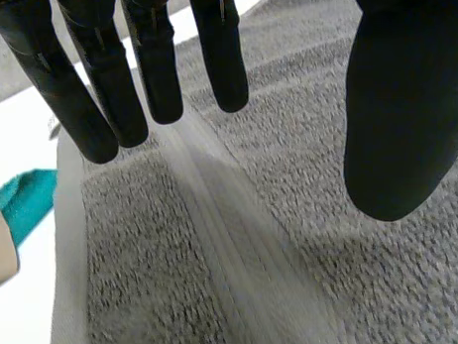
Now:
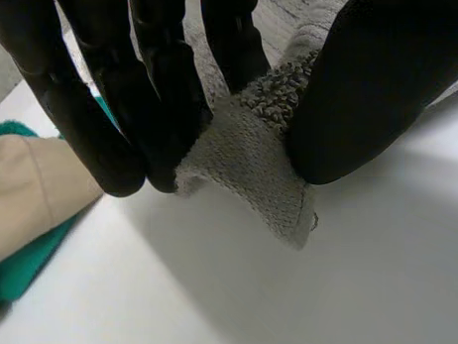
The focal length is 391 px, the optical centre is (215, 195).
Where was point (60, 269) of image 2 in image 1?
out of view
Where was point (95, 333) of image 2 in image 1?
out of view
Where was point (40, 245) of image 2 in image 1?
out of view
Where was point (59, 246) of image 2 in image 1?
out of view
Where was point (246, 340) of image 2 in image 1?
out of view
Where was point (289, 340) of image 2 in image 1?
out of view
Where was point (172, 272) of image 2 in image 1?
out of view
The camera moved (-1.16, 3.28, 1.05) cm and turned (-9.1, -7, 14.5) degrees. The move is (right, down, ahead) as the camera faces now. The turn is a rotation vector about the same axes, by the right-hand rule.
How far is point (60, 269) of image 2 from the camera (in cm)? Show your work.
Match in image 1: out of view, so can't triangulate
Depth by eye ≈ 18.9 cm
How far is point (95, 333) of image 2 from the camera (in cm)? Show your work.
Match in image 1: out of view, so can't triangulate
Depth by eye ≈ 15.3 cm
